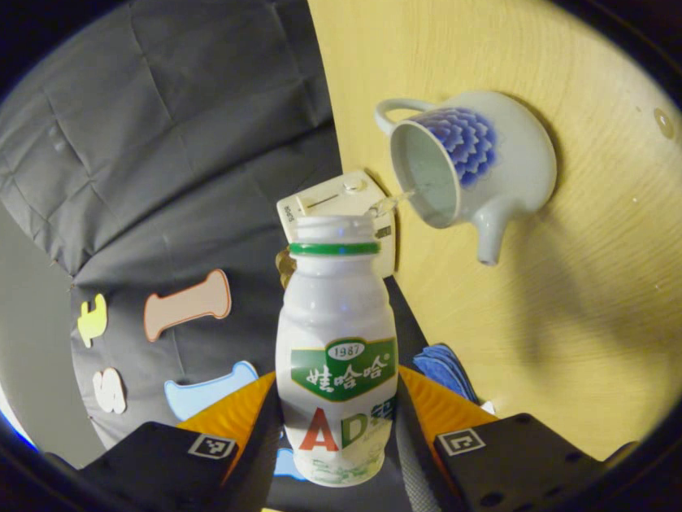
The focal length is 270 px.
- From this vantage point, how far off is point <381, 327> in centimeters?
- 9.8 centimeters
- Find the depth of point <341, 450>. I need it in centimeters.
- 8.8 centimeters
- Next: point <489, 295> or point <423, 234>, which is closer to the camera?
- Point <489, 295>
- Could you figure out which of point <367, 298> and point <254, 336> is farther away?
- Point <254, 336>
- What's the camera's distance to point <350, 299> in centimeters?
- 9.5 centimeters
